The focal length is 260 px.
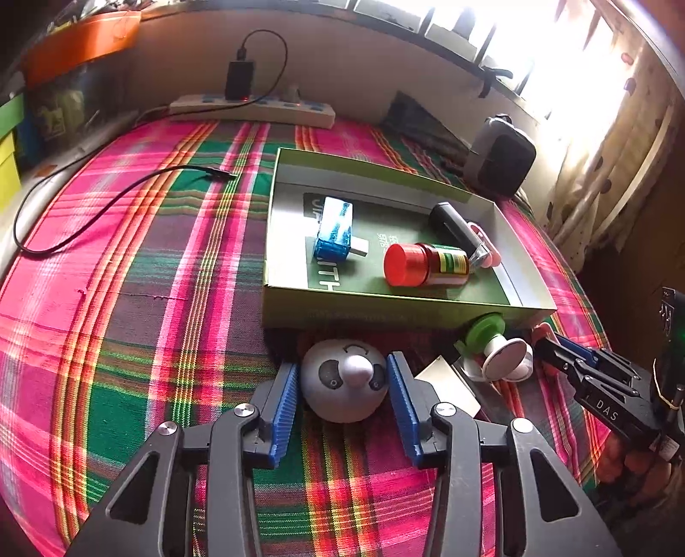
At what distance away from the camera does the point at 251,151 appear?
0.246 m

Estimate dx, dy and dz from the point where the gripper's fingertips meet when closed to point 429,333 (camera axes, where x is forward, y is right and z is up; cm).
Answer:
(3.3, 5.7, 0.7)

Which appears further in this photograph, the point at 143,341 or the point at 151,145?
the point at 151,145

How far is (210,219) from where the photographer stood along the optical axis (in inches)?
6.79

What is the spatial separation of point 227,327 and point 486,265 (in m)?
0.222

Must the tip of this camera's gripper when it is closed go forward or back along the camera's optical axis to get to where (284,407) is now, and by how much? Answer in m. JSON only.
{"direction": "back", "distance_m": 0.047}

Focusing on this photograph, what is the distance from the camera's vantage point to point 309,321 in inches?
5.22

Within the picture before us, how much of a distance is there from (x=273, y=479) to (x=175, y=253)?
0.144m

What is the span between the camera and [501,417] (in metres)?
0.131

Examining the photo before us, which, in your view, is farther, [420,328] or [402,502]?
[420,328]

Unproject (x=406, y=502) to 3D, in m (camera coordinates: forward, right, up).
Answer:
(0.098, 0.032, -0.106)

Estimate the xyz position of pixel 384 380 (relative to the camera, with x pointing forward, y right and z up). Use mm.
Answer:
(114, 19, -40)

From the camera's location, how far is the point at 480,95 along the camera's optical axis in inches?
15.19

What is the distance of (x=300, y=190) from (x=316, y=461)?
0.203 meters

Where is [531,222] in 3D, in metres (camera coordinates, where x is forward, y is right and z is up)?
(0.409, 0.371, 0.136)

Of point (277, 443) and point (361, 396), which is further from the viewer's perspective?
point (361, 396)

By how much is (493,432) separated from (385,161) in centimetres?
33.7

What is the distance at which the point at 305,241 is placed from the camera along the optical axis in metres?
0.181

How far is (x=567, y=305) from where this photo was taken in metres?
0.266

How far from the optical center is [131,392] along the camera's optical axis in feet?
0.301

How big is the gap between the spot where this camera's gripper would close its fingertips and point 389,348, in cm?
3.4

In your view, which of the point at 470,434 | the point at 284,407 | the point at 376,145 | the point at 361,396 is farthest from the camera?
the point at 376,145

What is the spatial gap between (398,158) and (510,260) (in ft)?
0.723

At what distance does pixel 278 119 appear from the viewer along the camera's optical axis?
32.1cm

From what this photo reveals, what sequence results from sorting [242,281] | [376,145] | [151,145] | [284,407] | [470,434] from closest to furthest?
[470,434] < [284,407] < [242,281] < [151,145] < [376,145]

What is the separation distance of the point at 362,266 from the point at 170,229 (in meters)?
0.142

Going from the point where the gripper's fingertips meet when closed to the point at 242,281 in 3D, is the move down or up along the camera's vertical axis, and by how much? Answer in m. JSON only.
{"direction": "up", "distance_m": 0.040}
